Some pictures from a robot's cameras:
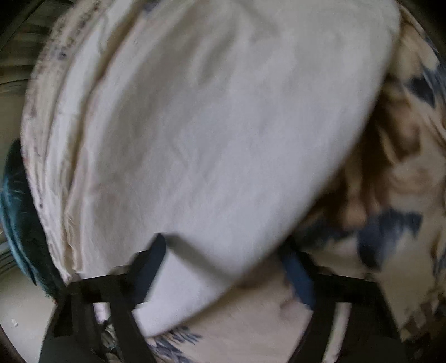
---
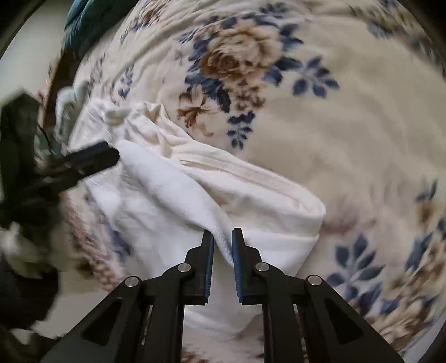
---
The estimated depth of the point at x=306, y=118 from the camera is 4.3 inches.
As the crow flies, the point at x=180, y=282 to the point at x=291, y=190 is 3.9 inches.
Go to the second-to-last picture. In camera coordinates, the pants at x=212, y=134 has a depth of 3.7 inches.
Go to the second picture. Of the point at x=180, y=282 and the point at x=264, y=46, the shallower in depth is the point at x=180, y=282.
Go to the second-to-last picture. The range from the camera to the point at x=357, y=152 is 2.8 inches.
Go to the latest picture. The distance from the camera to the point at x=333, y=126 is 3.9 inches.
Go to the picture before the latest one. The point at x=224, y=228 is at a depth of 3.9 inches.
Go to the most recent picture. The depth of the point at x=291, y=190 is 4.9 inches.
